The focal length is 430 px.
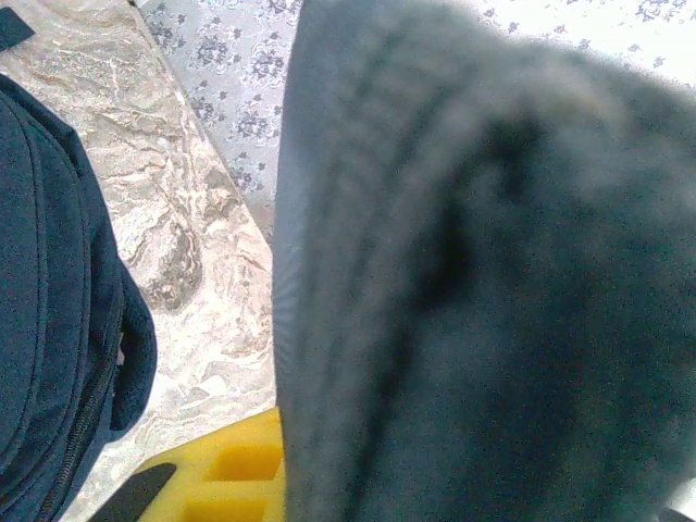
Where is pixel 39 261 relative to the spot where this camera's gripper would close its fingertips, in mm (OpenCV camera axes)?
(-174, -34, 145)

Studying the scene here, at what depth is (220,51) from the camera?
0.602 meters

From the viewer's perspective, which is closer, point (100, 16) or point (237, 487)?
point (237, 487)

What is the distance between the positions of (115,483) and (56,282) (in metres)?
0.165

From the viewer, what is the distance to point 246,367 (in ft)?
1.608

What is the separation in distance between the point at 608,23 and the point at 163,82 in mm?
567

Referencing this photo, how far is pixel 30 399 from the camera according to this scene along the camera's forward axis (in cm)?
21.5

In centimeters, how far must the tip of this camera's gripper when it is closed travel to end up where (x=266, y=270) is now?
51.8

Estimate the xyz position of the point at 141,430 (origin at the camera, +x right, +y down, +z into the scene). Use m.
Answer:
(-0.167, 0.138, 0.347)

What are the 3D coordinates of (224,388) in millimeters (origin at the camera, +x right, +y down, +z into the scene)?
(-128, 135, 449)

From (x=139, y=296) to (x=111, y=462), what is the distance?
0.408 feet

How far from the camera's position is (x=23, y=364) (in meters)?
0.211

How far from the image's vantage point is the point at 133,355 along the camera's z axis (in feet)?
0.985

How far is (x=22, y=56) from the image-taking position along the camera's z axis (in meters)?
0.375

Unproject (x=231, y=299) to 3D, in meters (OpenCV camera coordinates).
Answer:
(-0.137, 0.046, 0.512)

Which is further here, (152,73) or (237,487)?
(152,73)

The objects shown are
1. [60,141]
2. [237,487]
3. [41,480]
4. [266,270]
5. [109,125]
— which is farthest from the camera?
[266,270]

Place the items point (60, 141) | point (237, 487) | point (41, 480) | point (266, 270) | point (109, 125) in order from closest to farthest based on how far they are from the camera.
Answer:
point (237, 487) < point (41, 480) < point (60, 141) < point (109, 125) < point (266, 270)

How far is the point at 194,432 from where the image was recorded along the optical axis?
392 mm

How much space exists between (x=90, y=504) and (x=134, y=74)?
44.2 centimetres

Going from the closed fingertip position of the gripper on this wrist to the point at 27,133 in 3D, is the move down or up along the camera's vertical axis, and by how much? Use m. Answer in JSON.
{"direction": "up", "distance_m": 0.115}

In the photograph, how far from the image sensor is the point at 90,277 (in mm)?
275

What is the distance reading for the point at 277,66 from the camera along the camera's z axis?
593mm

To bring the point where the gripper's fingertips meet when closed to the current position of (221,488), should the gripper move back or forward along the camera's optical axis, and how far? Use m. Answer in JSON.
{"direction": "back", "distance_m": 0.034}

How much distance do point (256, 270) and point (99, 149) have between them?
0.234 m

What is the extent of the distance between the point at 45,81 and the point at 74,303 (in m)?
0.259

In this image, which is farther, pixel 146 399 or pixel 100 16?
pixel 100 16
